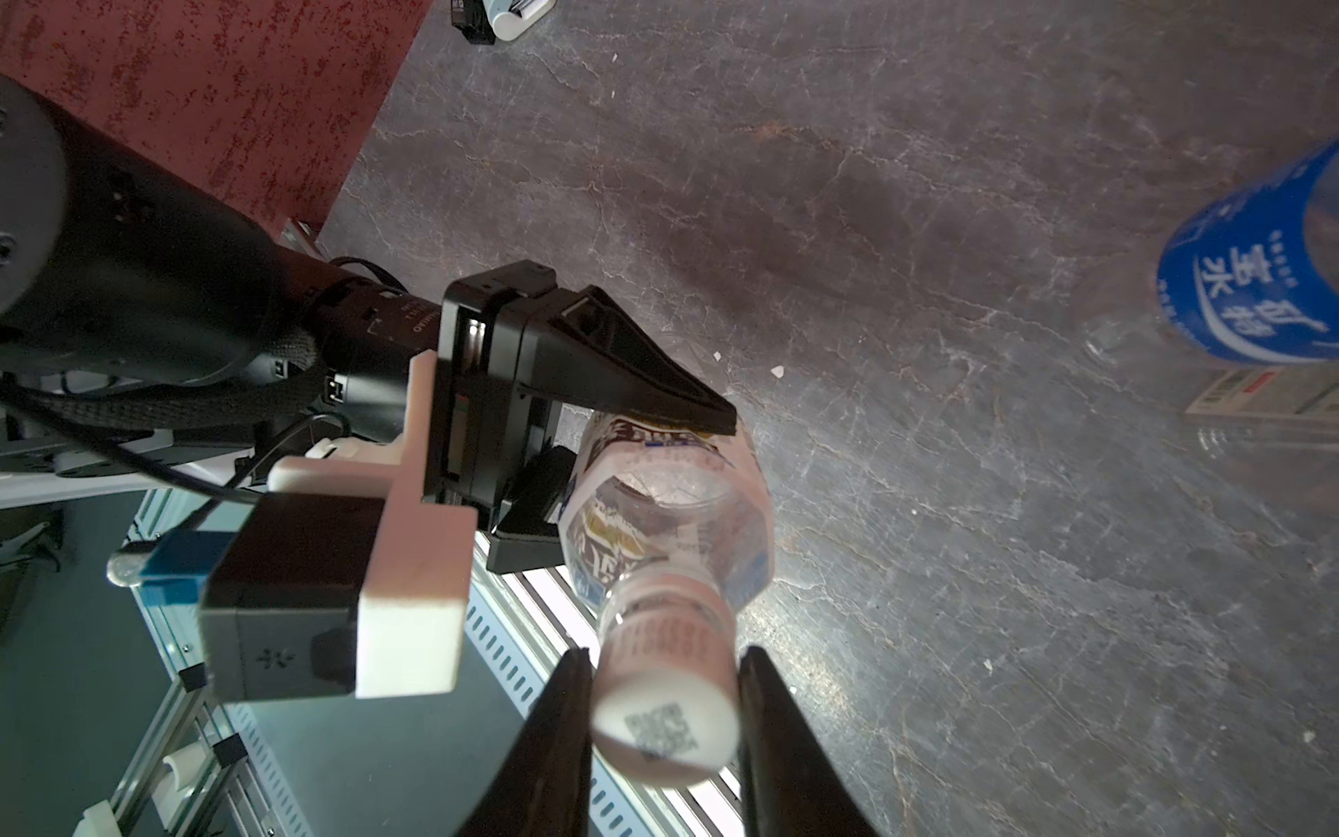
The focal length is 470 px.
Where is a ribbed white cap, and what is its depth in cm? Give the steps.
Pixel: (667, 678)
Edge pixels: (594, 680), (736, 680)
Span in the image = 736 - 594 = 142 px
Real span ~ 2.7 cm
Distance = focal length * real span / span in the image = 470 * 2.7 / 142 = 8.9 cm
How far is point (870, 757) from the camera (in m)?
0.322
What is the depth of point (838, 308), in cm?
33.2
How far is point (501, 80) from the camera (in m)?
0.449
